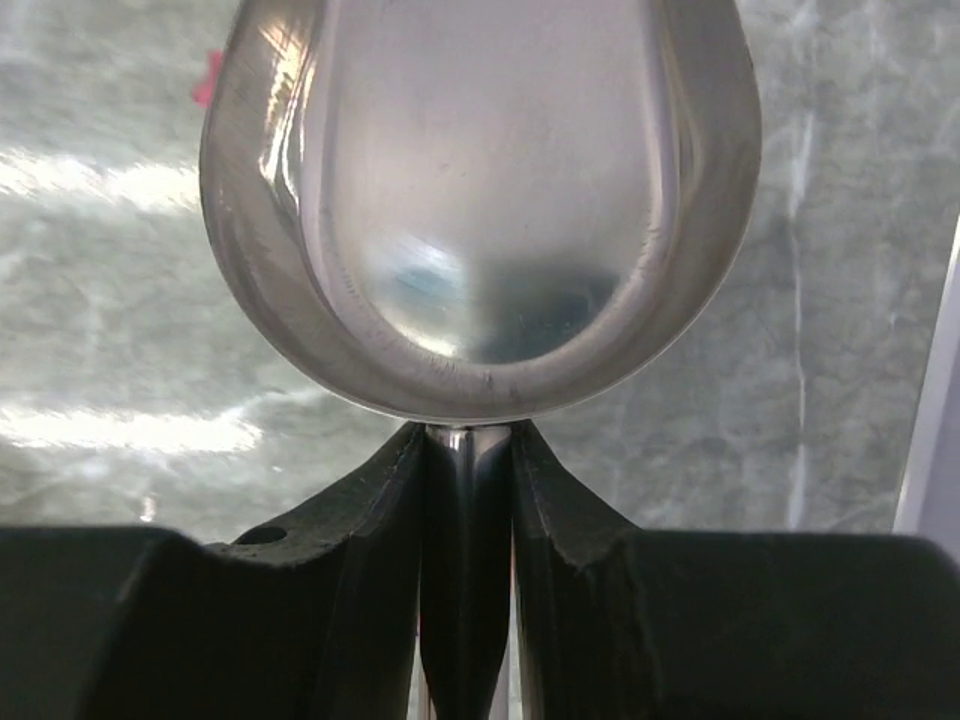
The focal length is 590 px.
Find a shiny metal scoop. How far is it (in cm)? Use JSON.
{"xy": [474, 203], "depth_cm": 14.3}
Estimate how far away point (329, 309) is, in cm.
13.5
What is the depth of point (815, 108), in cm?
18.3
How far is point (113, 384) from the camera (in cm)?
18.0
